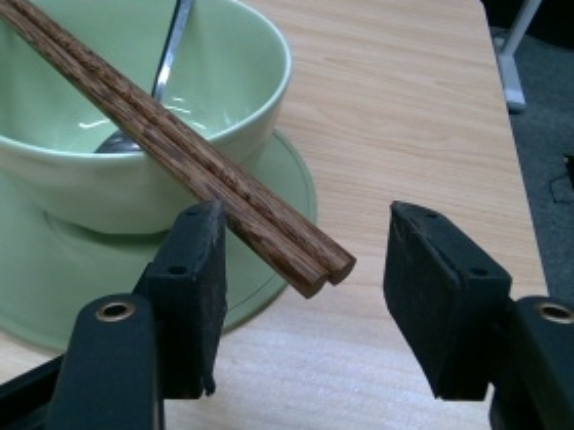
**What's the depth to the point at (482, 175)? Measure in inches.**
Roughly 9.6 inches

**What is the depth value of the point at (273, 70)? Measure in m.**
Roughly 0.177 meters

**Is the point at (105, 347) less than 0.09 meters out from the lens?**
Yes

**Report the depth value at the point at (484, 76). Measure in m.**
Roughly 0.316 meters

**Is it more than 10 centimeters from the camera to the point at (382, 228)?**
Yes

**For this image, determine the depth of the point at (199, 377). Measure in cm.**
Roughly 7.7 centimeters

